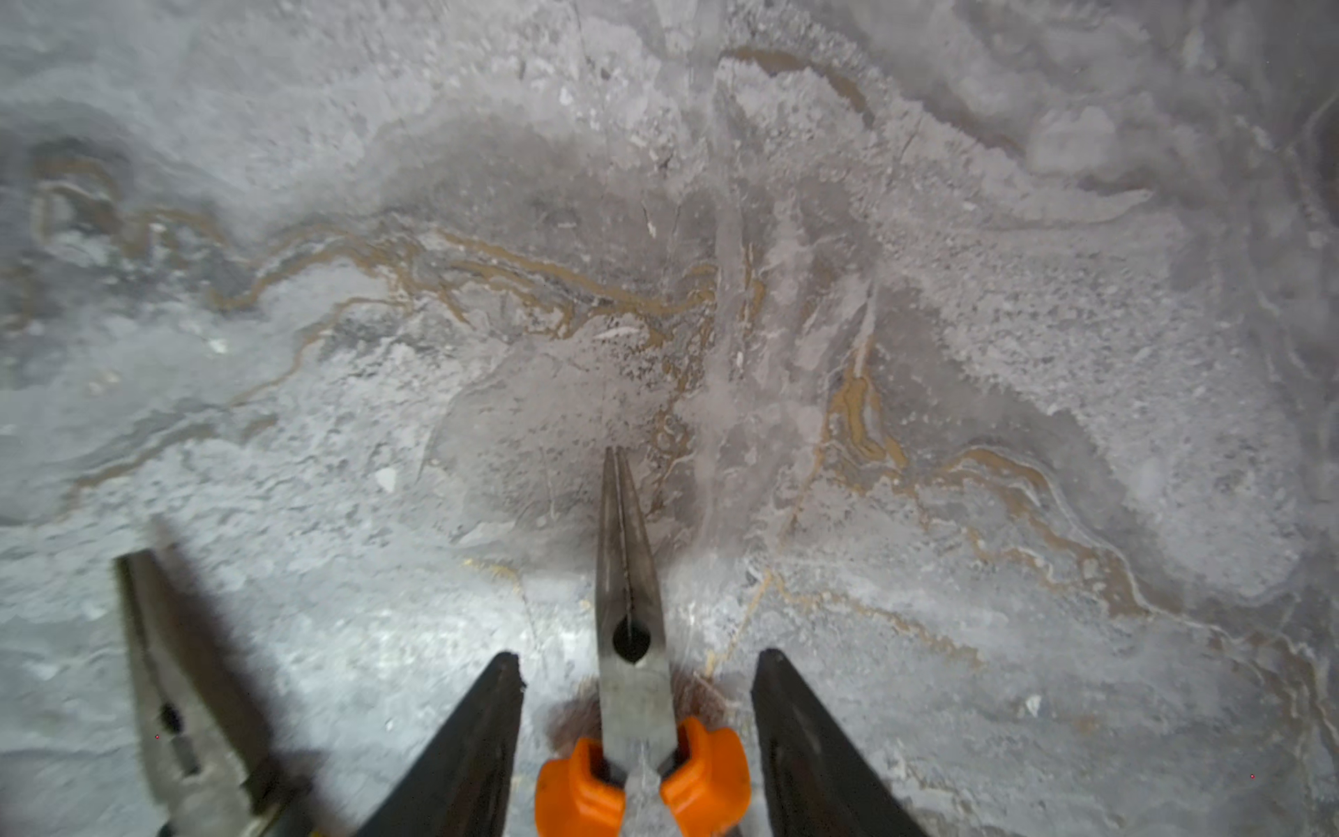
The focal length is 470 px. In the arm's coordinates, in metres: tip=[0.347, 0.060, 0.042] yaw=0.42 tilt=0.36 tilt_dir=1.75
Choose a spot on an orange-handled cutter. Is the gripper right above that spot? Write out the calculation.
Orange-handled cutter: pixel (699, 762)
Going straight down, the gripper lands at: (639, 623)
Error right in the picture ~ 0.015 m
Error up in the picture ~ -0.036 m
Picture right, in the arm's axes = (cos(yaw), sin(yaw)) = (cos(0.42), sin(0.42)) = (0.913, 0.408)
Picture up, in the arm's axes = (-sin(yaw), cos(yaw)) = (-0.408, 0.913)
Move = error right * picture right + error up * picture up = 0.015 * (0.913, 0.408) + (-0.036) * (-0.408, 0.913) = (0.028, -0.027) m
New position = tip + move = (0.347, 0.060) + (0.028, -0.027) = (0.375, 0.033) m
Distance to move = sqrt(0.028**2 + (-0.027)**2) = 0.039 m
Lined up (within 0.02 m)? 0.039 >= 0.02, so no
